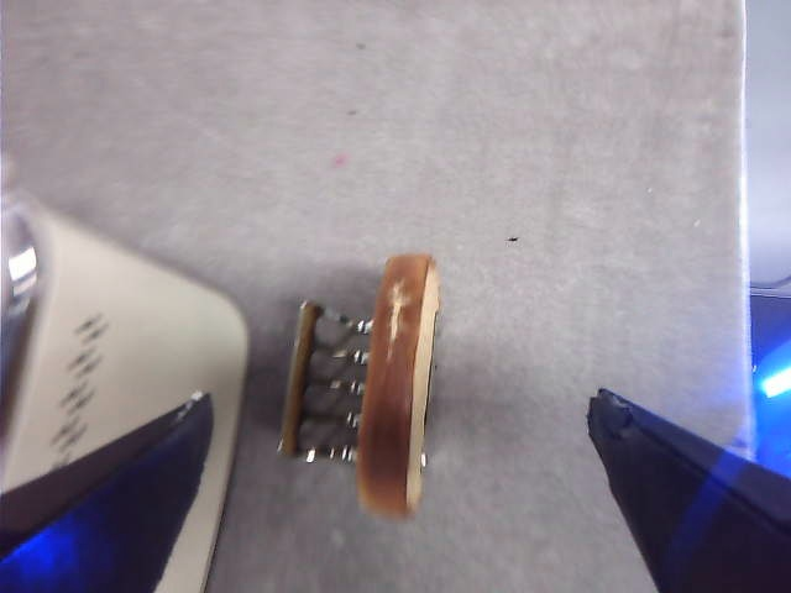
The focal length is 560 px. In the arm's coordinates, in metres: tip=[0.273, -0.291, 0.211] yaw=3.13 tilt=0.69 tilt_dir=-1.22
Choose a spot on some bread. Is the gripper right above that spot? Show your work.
Bread: at (398, 383)
Going straight down, the gripper lands at: (506, 436)
Offset right in the image: about -0.021 m
Offset up in the image: about 0.015 m
Image right, in the arm's axes = (cos(yaw), sin(yaw)) = (cos(3.13), sin(3.13)) = (-1.000, 0.012)
Image up, in the arm's axes = (-sin(yaw), cos(yaw)) = (-0.012, -1.000)
Move = offset right * image right + offset up * image up = -0.021 * (-1.000, 0.012) + 0.015 * (-0.012, -1.000) = (0.021, -0.015) m
Goal = tip + move = (0.273, -0.291) + (0.021, -0.015) = (0.294, -0.306) m
Distance to move = sqrt(0.021^2 + (-0.015)^2) = 0.026 m
Lined up (within 0.02 m)? 0.026 >= 0.02, so no
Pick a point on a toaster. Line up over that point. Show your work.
Toaster: at (111, 371)
Going straight down, the gripper lands at: (506, 436)
Offset right in the image: about -0.146 m
Offset up in the image: about 0.026 m
Image right, in the arm's axes = (cos(yaw), sin(yaw)) = (cos(3.13), sin(3.13)) = (-1.000, 0.012)
Image up, in the arm's axes = (-sin(yaw), cos(yaw)) = (-0.012, -1.000)
Move = offset right * image right + offset up * image up = -0.146 * (-1.000, 0.012) + 0.026 * (-0.012, -1.000) = (0.146, -0.028) m
Goal = tip + move = (0.273, -0.291) + (0.146, -0.028) = (0.419, -0.319) m
Distance to move = sqrt(0.146^2 + (-0.028)^2) = 0.149 m
Lined up to begin with (within 0.02 m)? 0.149 >= 0.02, so no
